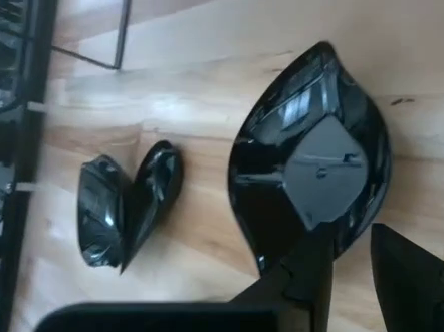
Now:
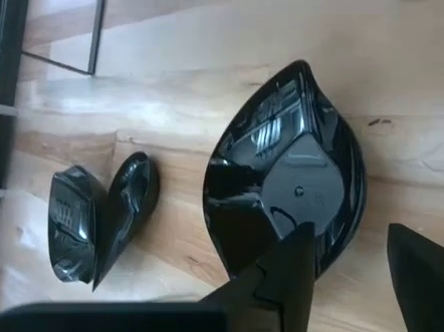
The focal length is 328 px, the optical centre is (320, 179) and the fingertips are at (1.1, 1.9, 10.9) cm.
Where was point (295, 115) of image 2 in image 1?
[320, 93]
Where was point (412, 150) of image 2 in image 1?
[436, 128]
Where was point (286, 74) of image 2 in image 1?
[312, 54]
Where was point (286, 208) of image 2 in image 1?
[309, 190]
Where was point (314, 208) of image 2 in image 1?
[337, 189]
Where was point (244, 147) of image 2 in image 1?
[271, 123]
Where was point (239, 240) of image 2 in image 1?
[264, 218]
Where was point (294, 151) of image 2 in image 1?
[318, 133]
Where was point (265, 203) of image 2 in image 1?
[288, 184]
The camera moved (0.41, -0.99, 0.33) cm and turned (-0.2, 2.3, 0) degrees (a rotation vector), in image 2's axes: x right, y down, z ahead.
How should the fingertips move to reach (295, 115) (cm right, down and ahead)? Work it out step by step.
Same point in image 1: (320, 93)
Lens distortion: small
Without the rotation = (320, 93) rotated by (0.2, -2.3, 0) degrees = (307, 92)
Shift in y = 92 - 115 = -23 px
Pixels from centre = 92 - 179 = -87 px
Depth = (focal length · move down - pixels from centre · move ahead) / shift = (328 · (-0.99) - (-87) · 0.33) / (-23) = (-324.72 - (-28.71)) / (-23) = -296.01 / (-23) = 12.9 cm
Right of the camera = (x - centre x) · depth / focal length = (295 - 320) · 12.9 / 328 = -1.0 cm
Down from the camera = (y - centre y) · depth / focal length = (115 - 179) · 12.9 / 328 = -2.5 cm
From the fingertips = (right, down, depth) - fingertips = (-1.0, -2.5, 12.9) - (1.1, 1.9, 10.9) = (-2.1, -4.4, 2.0) cm
Is that point where the fingertips would close? no
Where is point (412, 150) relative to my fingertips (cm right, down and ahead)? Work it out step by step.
Same point in image 1: (436, 128)
Lens distortion: small
Without the rotation = (436, 128) rotated by (0.2, -2.3, 0) degrees = (421, 128)
Shift in y = 128 - 150 = -22 px
Pixels from centre = 128 - 179 = -51 px
Depth = (focal length · move down - pixels from centre · move ahead) / shift = (328 · (-0.99) - (-51) · 0.33) / (-22) = (-324.72 - (-16.83)) / (-22) = -307.89 / (-22) = 14.0 cm
Right of the camera = (x - centre x) · depth / focal length = (412 - 320) · 14.0 / 328 = 3.9 cm
Down from the camera = (y - centre y) · depth / focal length = (150 - 179) · 14.0 / 328 = -1.2 cm
From the fingertips = (right, down, depth) - fingertips = (3.9, -1.2, 14.0) - (1.1, 1.9, 10.9) = (2.8, -3.1, 3.1) cm
Is that point where the fingertips would close? no
